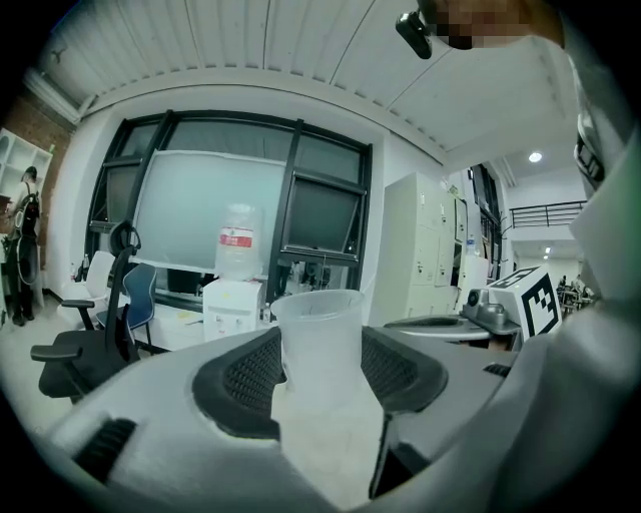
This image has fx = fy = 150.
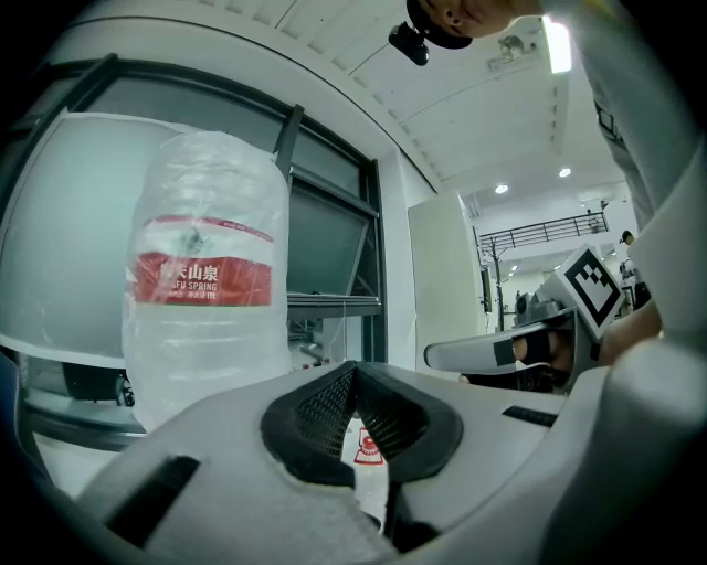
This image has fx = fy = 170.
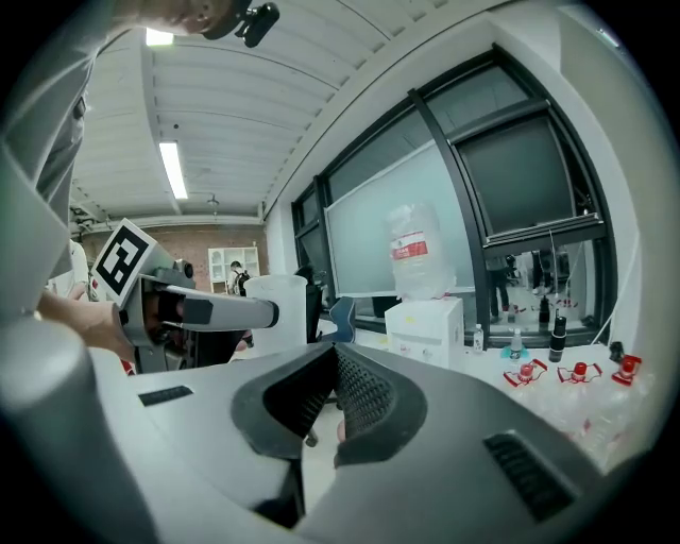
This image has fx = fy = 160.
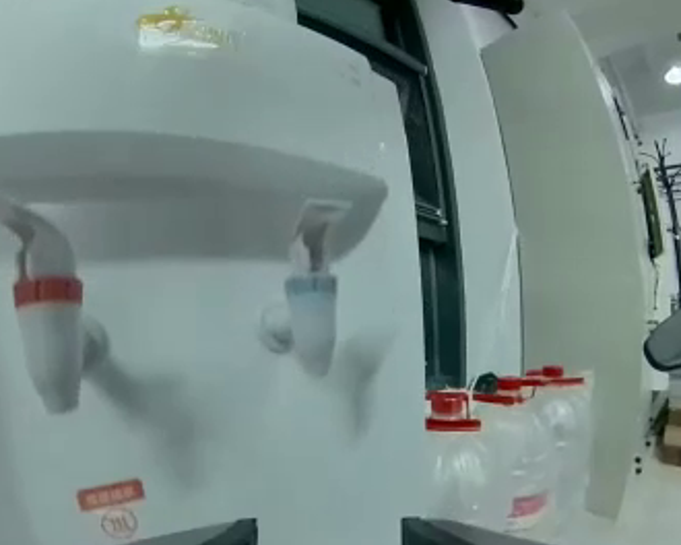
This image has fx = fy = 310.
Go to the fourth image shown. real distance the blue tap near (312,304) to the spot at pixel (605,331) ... 1.101 metres.
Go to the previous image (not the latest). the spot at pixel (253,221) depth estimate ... 3.271 metres.
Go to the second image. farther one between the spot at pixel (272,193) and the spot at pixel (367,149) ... The spot at pixel (367,149).
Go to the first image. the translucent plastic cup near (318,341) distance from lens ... 0.079 metres.
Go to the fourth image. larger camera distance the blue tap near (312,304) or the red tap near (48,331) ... The blue tap.
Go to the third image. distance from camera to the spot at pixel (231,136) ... 1.386 metres.
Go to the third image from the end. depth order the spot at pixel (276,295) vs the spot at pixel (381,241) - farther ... The spot at pixel (381,241).
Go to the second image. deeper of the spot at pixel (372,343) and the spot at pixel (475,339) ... The spot at pixel (372,343).
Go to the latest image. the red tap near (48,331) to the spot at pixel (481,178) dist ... 1.429 metres.
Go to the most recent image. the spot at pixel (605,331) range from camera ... 0.825 metres.
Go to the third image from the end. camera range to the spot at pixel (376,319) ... 1.368 metres.
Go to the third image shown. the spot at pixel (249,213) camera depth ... 3.286 metres.
